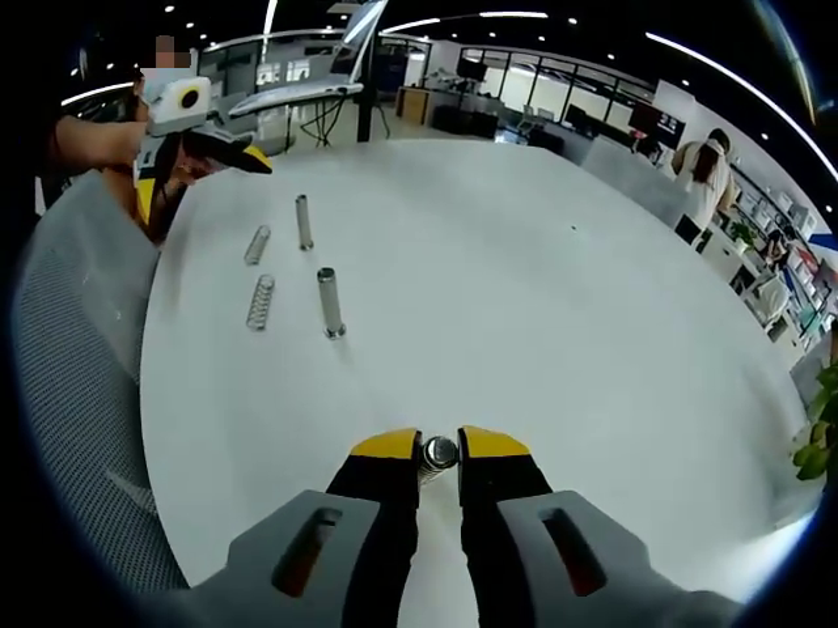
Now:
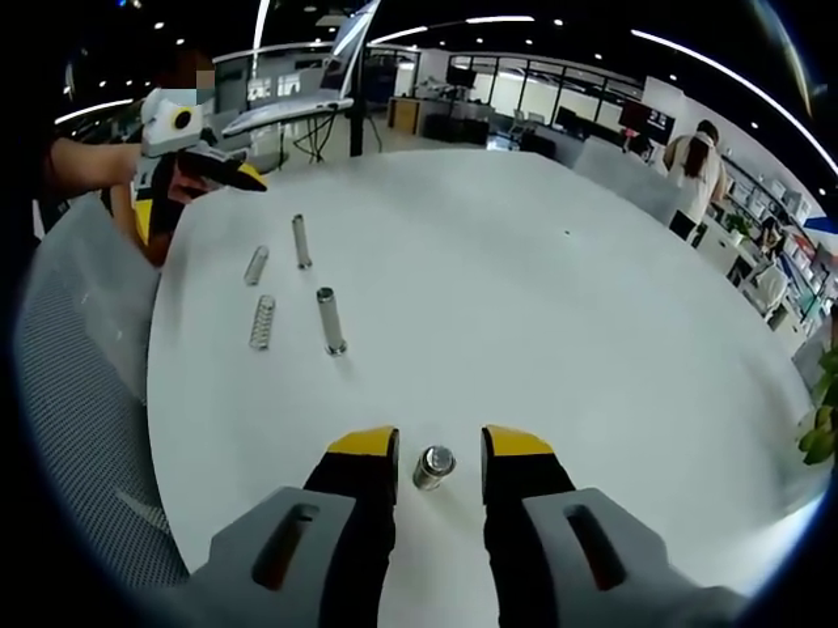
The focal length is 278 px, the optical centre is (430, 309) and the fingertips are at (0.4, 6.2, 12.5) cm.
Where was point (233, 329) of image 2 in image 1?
[231, 308]
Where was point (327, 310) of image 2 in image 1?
[328, 291]
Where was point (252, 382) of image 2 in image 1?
[247, 364]
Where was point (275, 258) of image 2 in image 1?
[277, 238]
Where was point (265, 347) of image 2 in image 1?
[262, 328]
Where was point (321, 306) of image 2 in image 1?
[321, 287]
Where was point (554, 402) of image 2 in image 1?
[551, 399]
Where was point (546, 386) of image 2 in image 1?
[545, 382]
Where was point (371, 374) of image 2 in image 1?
[369, 360]
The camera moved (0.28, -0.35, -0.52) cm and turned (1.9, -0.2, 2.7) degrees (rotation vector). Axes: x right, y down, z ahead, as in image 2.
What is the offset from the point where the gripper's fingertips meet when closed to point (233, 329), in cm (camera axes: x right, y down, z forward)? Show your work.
Same point in image 1: (231, 308)
Lens distortion: too large to triangulate
Estimated depth ≈ 20.3 cm
Right of the camera ≈ -17.6 cm
Down from the camera ≈ 1.7 cm
From the fingertips = (right, down, depth) − fingertips = (-17.6, 1.7, 20.3) − (0.4, 6.2, 12.5) = (-18.0, -4.5, 7.8) cm
Would the fingertips close on that exact spot? no
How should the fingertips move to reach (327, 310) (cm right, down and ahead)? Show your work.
Same point in image 1: (328, 291)
Lens distortion: small
With the camera's turn undone = (328, 291) rotated by (-1.9, 0.2, -2.7) degrees = (329, 305)
Disparity in y = 305 − 310 = -5 px, too small to triangulate
Estimated depth ≈ 17.1 cm
Right of the camera ≈ -6.6 cm
Down from the camera ≈ 0.1 cm
From the fingertips = (right, down, depth) − fingertips = (-6.6, 0.1, 17.1) − (0.4, 6.2, 12.5) = (-7.0, -6.1, 4.6) cm
Would the fingertips close on that exact spot? no
